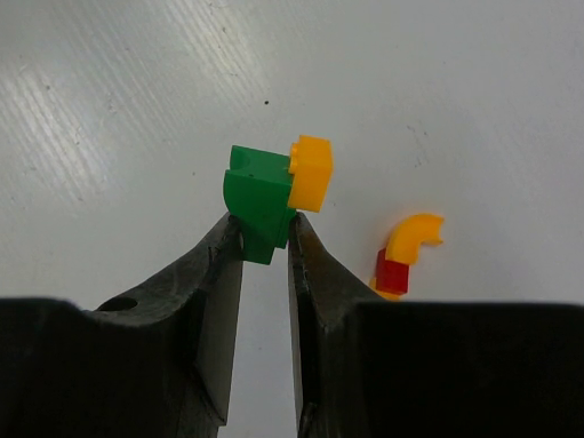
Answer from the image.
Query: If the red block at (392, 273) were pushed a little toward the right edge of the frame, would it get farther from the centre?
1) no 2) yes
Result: 2
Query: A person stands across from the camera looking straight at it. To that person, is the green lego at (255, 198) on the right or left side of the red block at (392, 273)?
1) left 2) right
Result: 2
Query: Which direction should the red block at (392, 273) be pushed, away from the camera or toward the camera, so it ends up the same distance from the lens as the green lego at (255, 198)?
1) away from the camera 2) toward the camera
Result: 2
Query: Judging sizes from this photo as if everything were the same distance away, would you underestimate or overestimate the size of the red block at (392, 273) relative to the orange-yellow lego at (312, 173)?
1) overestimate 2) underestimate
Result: 2
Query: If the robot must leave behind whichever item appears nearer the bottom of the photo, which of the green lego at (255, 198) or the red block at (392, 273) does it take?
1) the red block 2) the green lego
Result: 2
